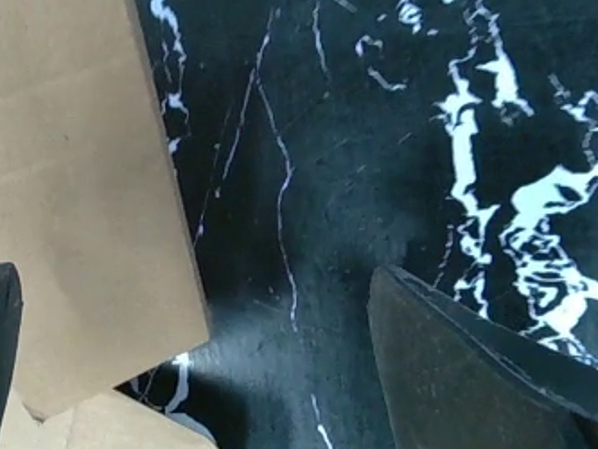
Depth to pixel [566, 51], please. Answer in cm. Reply in plain English. Around 23.1 cm.
pixel [473, 160] vs pixel [15, 92], which is further away
Reply in plain English. Looks like pixel [473, 160].
Pixel [343, 144] — depth? Answer in cm. Reply in plain English. Looks like 24.5 cm.
How far off is pixel [473, 160] from pixel [566, 51]? Answer in cm. Reply in plain English. About 4.4 cm.
Report the point-to-point distance between pixel [419, 83] and pixel [343, 144]. Answer in cm. Reply in plain English. I get 3.2 cm.
